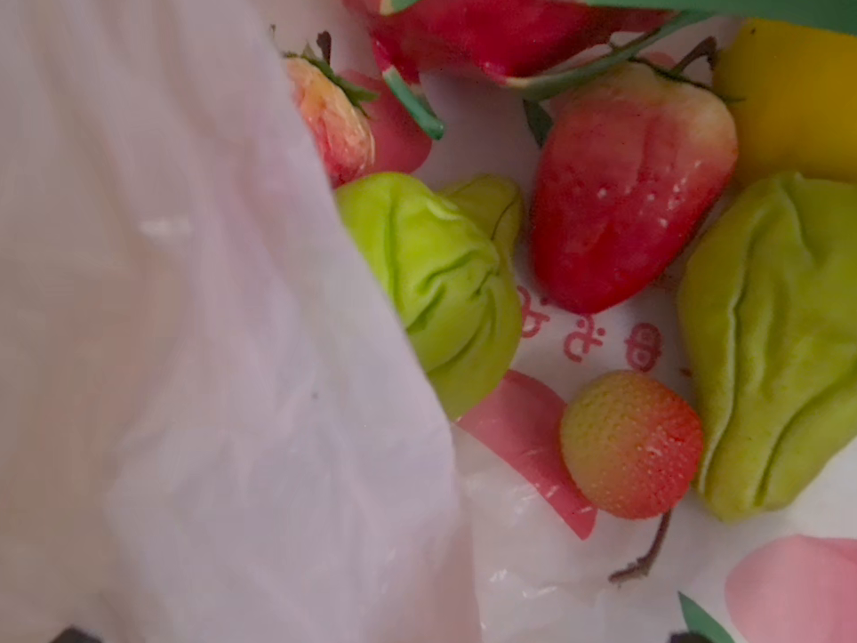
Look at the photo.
Q1. Getting the lemon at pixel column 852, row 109 to the red fruit at pixel column 638, row 157 means moving it which way on screen, right or left?
A: left
B: right
A1. A: left

Q2. Does the red fruit at pixel column 638, row 157 measure narrower than 92 millimeters?
A: Yes
B: No
A2. A: Yes

